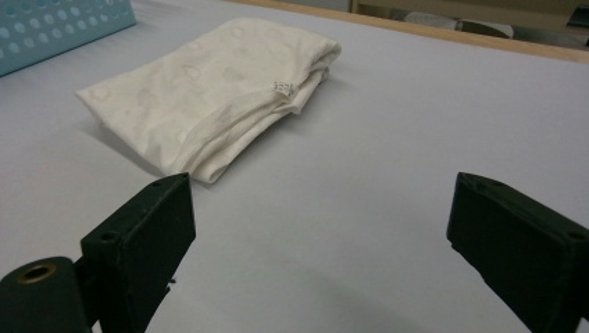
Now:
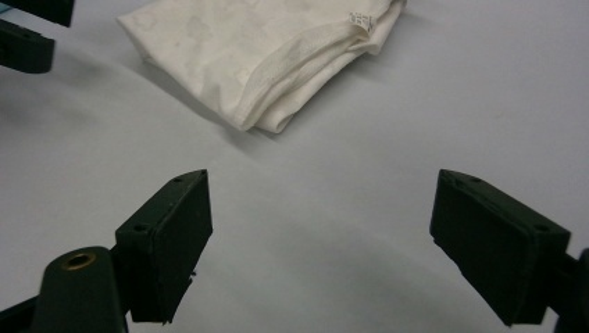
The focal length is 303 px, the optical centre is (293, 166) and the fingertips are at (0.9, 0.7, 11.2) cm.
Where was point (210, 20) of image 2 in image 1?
[158, 91]
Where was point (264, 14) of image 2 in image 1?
[205, 85]
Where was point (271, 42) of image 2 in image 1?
[208, 107]
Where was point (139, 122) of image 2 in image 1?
[90, 180]
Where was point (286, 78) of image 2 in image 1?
[218, 137]
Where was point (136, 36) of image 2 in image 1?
[92, 107]
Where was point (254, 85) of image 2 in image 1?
[189, 143]
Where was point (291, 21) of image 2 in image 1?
[226, 90]
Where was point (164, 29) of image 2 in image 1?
[117, 100]
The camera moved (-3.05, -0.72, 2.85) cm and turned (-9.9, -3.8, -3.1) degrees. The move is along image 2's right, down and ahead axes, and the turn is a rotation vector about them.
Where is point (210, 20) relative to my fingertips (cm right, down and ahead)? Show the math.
Match in image 1: (158, 91)
Lens distortion: small
Corrected for the turn = (158, 91) rotated by (9.9, 3.8, 3.1) degrees = (180, 28)
Shift in x = 180 - 210 = -30 px
Pixels from centre = 180 - 293 = -113 px
Depth = (focal length * move right - pixels from centre * move ahead) / shift = (303 * (-3.05) - (-113) * 2.85) / (-30) = (-924.15 - (-322.05)) / (-30) = -602.1 / (-30) = 20.1 cm
Right of the camera = (x - centre x) * depth / focal length = (210 - 293) * 20.1 / 303 = -5.5 cm
Down from the camera = (y - centre y) * depth / focal length = (20 - 166) * 20.1 / 303 = -9.7 cm
From the fingertips = (right, down, depth) - fingertips = (-5.5, -9.7, 20.1) - (0.9, 0.7, 11.2) = (-6.4, -10.4, 8.9) cm
If I closed now, would that point be between the fingertips? no
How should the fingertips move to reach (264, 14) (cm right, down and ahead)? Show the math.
Match in image 1: (205, 85)
Lens distortion: small
Corrected for the turn = (205, 85) rotated by (9.9, 3.8, 3.1) degrees = (228, 23)
Shift in x = 228 - 264 = -36 px
Pixels from centre = 228 - 293 = -65 px
Depth = (focal length * move right - pixels from centre * move ahead) / shift = (303 * (-3.05) - (-65) * 2.85) / (-36) = (-924.15 - (-185.25)) / (-36) = -738.9 / (-36) = 20.5 cm
Right of the camera = (x - centre x) * depth / focal length = (264 - 293) * 20.5 / 303 = -2.0 cm
Down from the camera = (y - centre y) * depth / focal length = (14 - 166) * 20.5 / 303 = -10.3 cm
From the fingertips = (right, down, depth) - fingertips = (-2.0, -10.3, 20.5) - (0.9, 0.7, 11.2) = (-2.9, -11.0, 9.3) cm
If I closed now, would that point be between the fingertips? no
